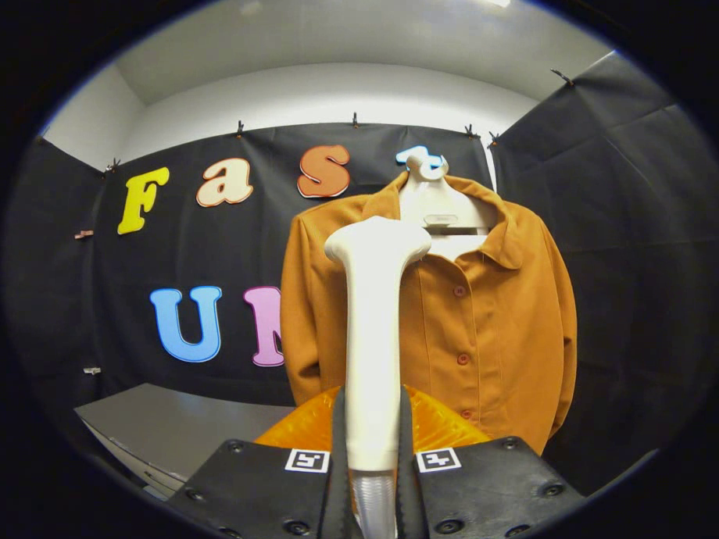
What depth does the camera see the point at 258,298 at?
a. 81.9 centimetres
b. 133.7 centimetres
a
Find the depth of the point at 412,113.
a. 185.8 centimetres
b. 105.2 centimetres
b
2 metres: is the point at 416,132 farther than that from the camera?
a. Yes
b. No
b
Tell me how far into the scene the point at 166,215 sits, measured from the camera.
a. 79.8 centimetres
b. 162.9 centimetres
a
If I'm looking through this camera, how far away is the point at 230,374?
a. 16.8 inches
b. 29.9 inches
b
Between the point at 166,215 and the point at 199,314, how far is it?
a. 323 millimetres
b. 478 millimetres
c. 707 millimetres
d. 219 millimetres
b
